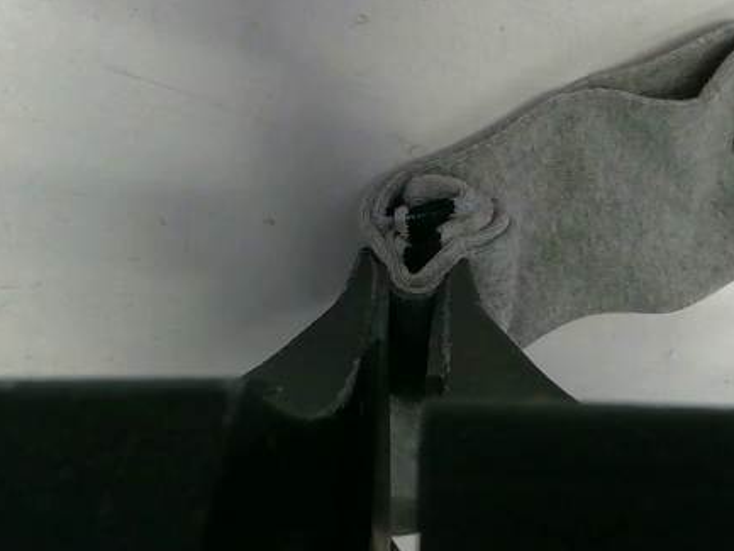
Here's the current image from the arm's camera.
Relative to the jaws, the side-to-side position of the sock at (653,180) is 6 centimetres to the right.
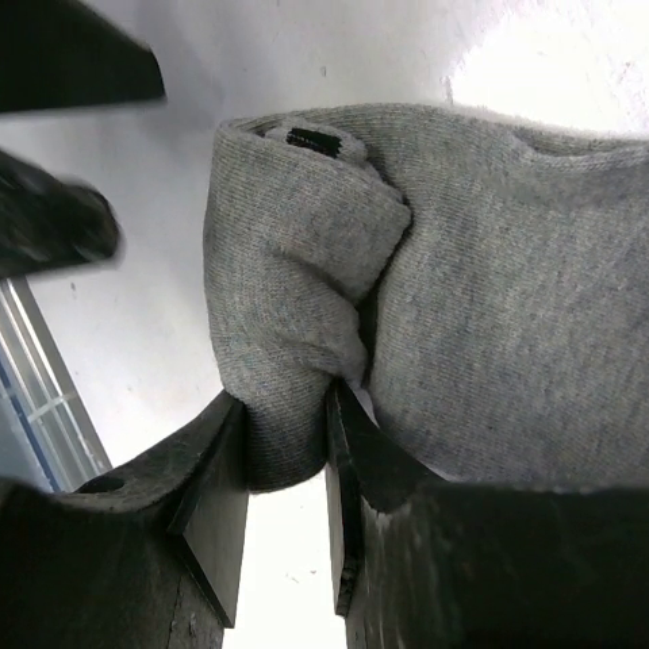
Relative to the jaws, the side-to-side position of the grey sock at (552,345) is 5 centimetres to the right.
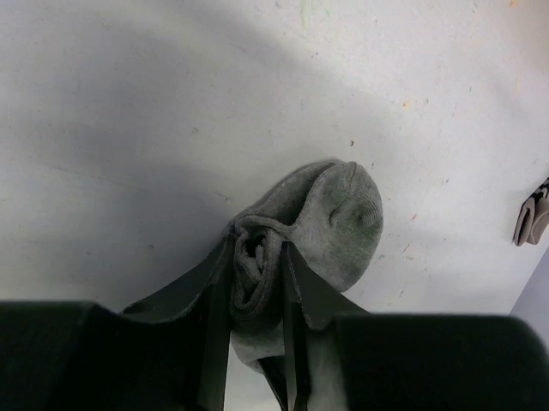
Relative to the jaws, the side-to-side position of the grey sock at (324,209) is 3 centimetres to the right.
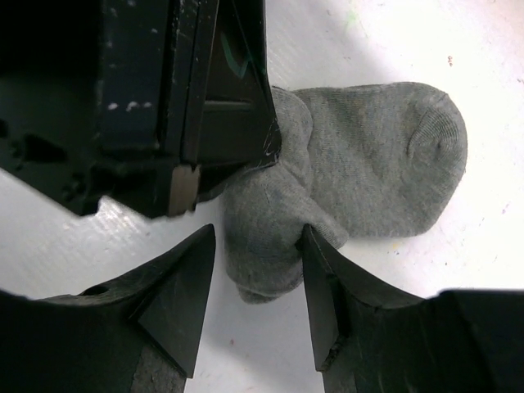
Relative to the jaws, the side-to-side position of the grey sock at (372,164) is 6 centimetres to the right.
